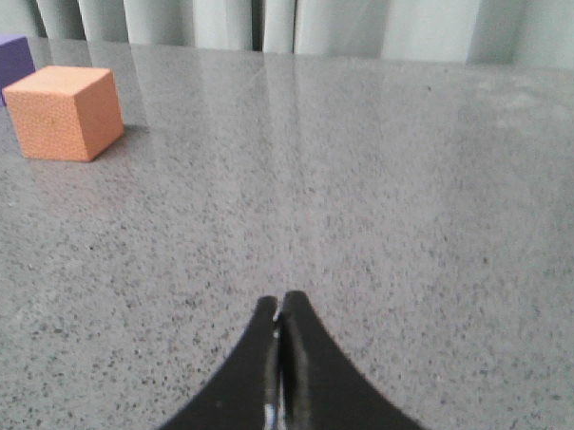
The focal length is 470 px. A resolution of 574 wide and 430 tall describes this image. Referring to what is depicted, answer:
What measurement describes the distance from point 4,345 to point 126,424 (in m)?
0.08

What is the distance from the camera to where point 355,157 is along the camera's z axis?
38.6cm

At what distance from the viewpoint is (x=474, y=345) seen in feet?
0.73

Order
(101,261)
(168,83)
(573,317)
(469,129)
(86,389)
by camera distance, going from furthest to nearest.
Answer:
(168,83) → (469,129) → (101,261) → (573,317) → (86,389)

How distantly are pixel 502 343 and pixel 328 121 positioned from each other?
0.903ft

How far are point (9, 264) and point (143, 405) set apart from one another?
0.446 feet

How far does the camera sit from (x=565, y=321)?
0.24m

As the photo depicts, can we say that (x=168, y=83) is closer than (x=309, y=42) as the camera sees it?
Yes

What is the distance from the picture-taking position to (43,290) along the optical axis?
0.837 feet

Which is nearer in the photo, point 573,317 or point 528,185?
point 573,317

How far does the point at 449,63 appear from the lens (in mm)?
605

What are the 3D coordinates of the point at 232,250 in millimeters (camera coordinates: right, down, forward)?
(-33, 21, 284)

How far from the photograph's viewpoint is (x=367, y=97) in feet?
1.65

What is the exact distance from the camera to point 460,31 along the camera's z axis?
0.59m

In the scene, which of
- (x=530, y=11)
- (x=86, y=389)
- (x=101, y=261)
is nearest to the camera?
(x=86, y=389)

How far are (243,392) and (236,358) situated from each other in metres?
0.01

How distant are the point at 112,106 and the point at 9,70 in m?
0.17

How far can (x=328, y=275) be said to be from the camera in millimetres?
264

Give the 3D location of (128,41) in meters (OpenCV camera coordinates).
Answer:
(-0.253, -0.278, 0.741)

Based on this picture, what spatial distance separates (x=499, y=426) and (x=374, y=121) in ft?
1.02

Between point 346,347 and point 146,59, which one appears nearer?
point 346,347

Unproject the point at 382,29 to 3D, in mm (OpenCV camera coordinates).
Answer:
(127, -246, 620)

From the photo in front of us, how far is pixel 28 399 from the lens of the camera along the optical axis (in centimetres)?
20.0
